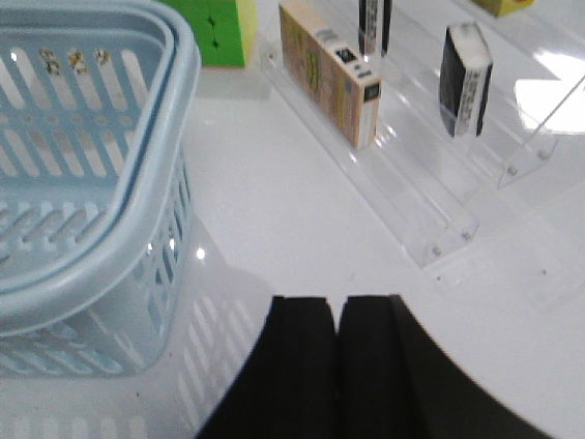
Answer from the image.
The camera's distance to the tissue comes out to 36.6 cm.
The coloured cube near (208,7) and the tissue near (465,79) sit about 28.9 cm from each other.
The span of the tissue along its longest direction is 8.5 cm.
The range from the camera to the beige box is 47.1 cm.
